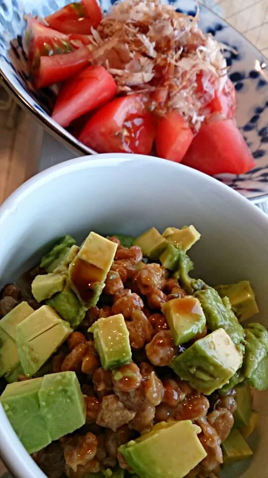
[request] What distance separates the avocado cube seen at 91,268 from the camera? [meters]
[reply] Close to 0.264m.
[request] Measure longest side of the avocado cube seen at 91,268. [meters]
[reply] 0.026m, roughly.
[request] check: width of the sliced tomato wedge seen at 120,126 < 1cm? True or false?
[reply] false
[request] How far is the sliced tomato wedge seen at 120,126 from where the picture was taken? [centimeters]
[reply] It's about 36.5cm away.
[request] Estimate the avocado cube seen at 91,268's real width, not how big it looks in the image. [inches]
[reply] My estimate is 0.6in.
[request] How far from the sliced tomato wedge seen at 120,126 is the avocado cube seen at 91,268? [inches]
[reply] Approximately 4.9in.
